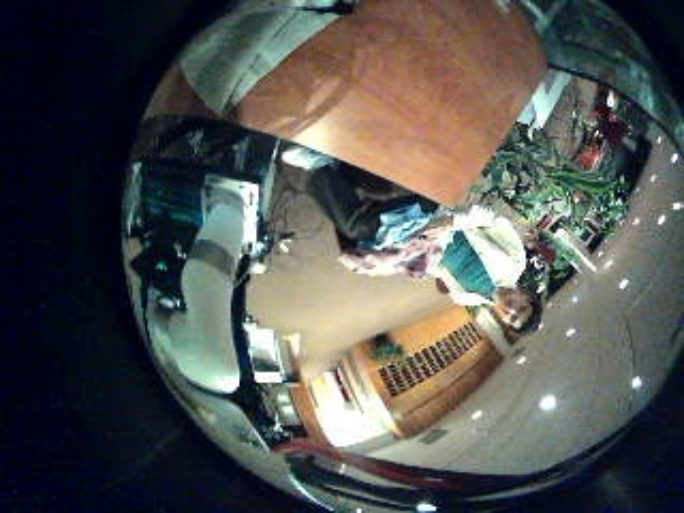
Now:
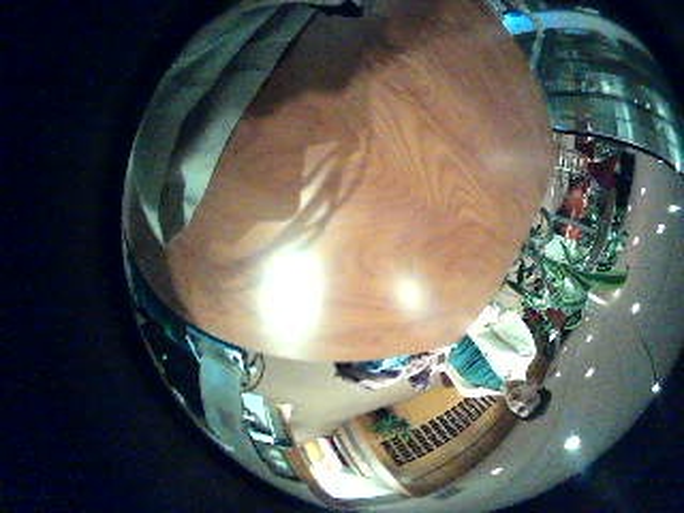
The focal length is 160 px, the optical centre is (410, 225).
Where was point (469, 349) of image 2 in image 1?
[464, 247]
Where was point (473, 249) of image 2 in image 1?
[463, 91]
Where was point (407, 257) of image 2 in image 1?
[414, 71]
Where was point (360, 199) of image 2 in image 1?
[390, 32]
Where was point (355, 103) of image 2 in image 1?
out of view
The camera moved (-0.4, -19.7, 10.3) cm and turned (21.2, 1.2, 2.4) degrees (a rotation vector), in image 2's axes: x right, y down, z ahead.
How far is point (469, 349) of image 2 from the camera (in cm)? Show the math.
Same point in image 1: (464, 247)
Lens distortion: too large to triangulate
Estimated depth ≈ 61.7 cm
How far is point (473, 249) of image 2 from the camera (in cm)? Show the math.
Same point in image 1: (463, 91)
Lens distortion: too large to triangulate
Estimated depth ≈ 23.0 cm
